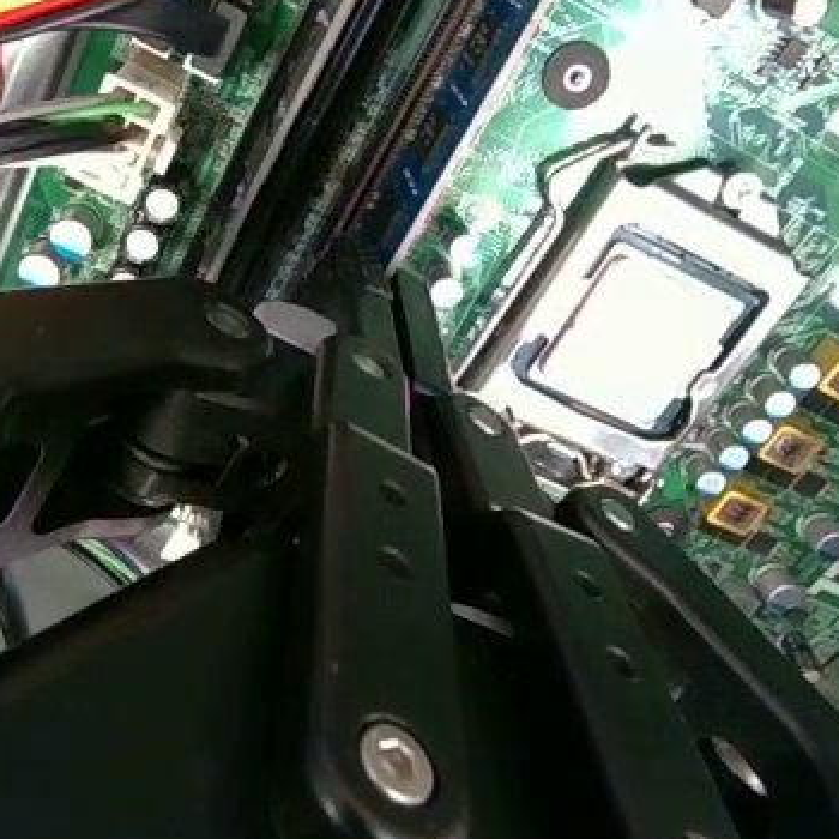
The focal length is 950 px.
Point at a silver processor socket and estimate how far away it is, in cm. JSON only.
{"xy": [665, 279], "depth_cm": 18.1}
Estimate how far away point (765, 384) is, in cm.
19.3
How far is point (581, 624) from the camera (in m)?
0.090
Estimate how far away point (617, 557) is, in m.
0.115
